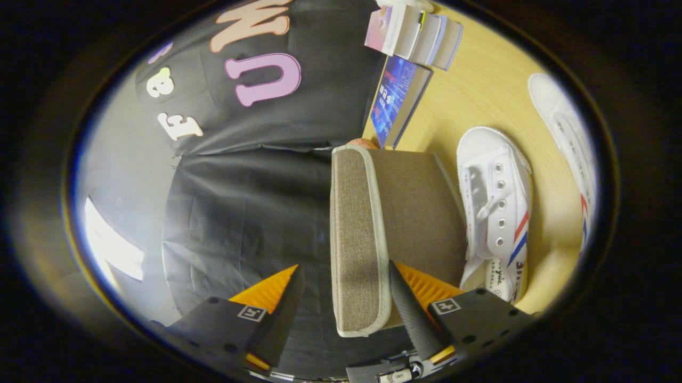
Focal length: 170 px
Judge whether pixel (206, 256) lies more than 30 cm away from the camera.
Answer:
Yes.
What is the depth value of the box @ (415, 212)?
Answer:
About 18.3 cm.
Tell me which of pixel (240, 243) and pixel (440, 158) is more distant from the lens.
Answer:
Pixel (240, 243).
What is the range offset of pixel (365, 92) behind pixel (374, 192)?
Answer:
About 43.5 cm.
